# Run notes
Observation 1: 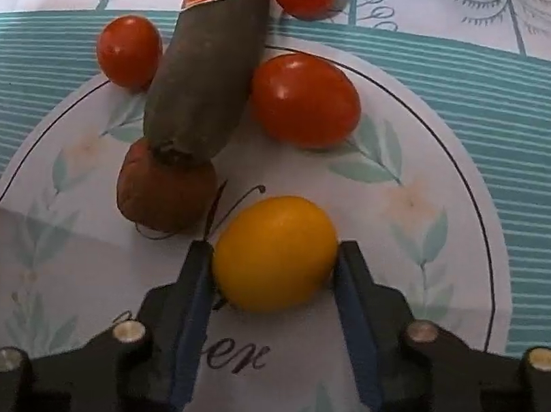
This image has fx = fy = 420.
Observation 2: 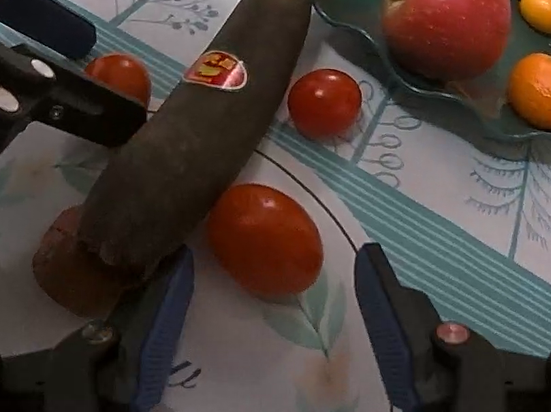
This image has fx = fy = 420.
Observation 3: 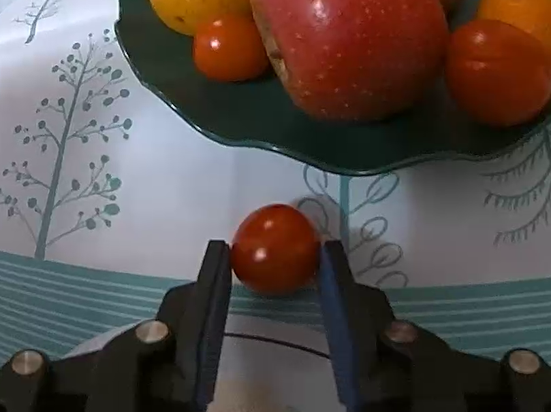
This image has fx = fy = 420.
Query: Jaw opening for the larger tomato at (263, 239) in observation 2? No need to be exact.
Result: I'd put it at 4 cm.
